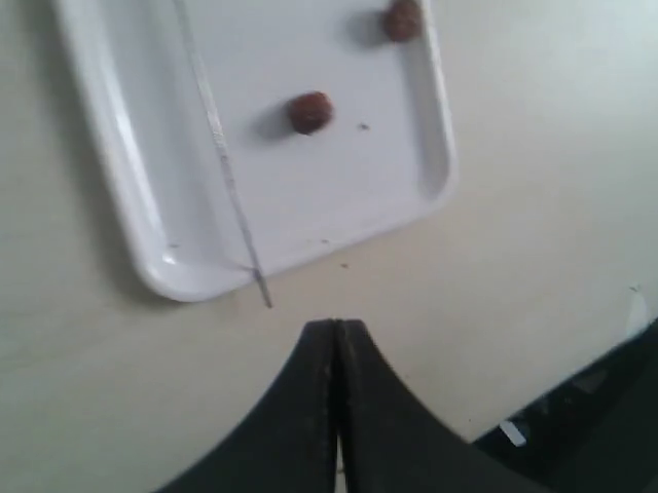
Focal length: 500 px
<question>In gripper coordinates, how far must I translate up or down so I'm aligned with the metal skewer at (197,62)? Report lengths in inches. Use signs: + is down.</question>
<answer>-2.3</answer>
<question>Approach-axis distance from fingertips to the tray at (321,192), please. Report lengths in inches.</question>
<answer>7.1</answer>
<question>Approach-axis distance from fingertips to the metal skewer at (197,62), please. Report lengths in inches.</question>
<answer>6.8</answer>
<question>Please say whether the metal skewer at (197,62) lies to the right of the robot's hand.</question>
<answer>no</answer>
